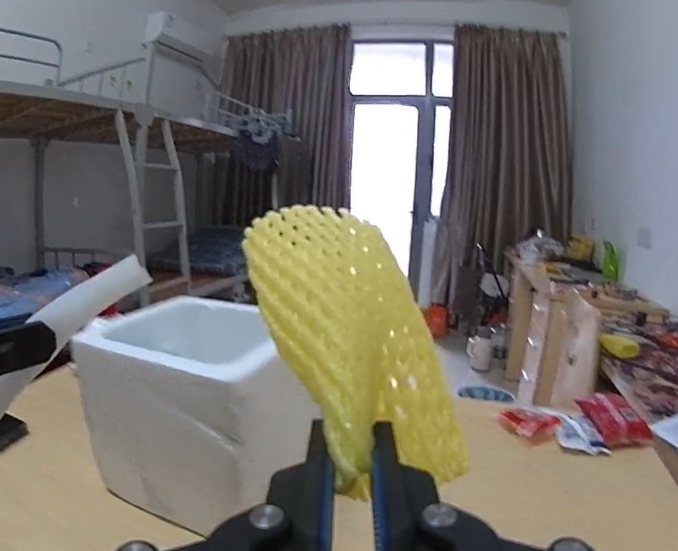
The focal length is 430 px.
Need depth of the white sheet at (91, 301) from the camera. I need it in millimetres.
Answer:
169 millimetres
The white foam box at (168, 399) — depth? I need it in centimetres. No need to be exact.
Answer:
28 centimetres
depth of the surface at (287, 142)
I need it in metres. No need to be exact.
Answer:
3.49 metres
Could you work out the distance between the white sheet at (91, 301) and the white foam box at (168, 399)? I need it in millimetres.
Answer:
140 millimetres
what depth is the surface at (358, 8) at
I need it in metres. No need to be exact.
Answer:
3.63 metres
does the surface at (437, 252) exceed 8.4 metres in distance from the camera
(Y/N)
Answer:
N
